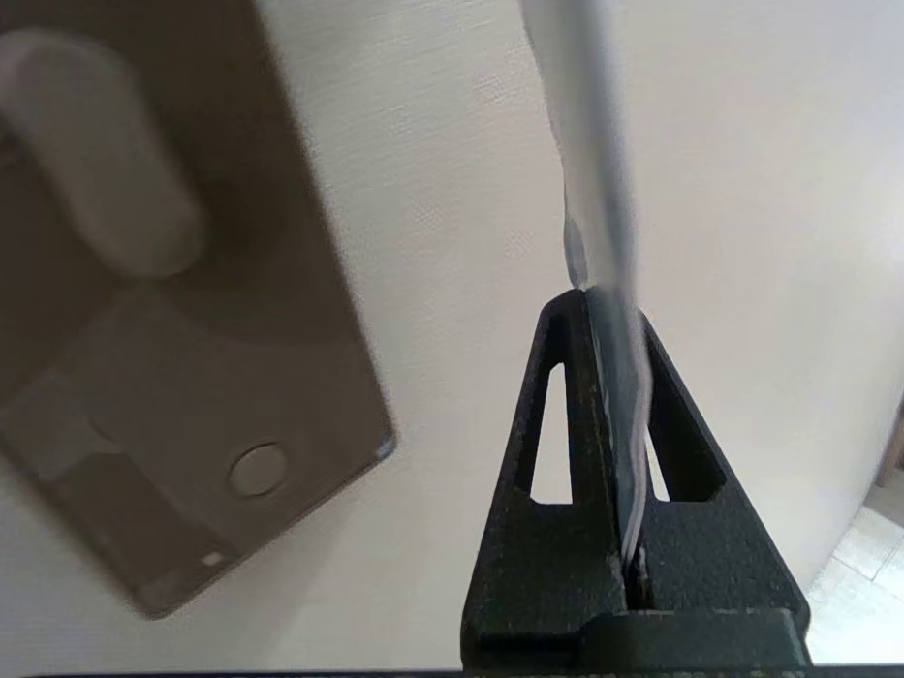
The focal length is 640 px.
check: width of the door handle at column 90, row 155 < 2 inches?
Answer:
yes
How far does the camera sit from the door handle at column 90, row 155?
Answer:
roughly 12.8 centimetres
